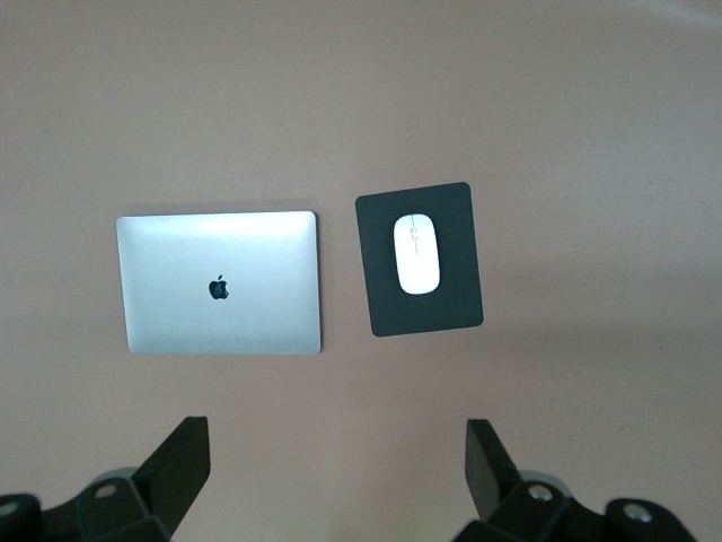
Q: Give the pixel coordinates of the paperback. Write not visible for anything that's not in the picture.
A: not visible
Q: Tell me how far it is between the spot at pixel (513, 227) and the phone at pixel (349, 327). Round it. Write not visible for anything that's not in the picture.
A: not visible
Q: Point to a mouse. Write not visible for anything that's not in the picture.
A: (416, 252)
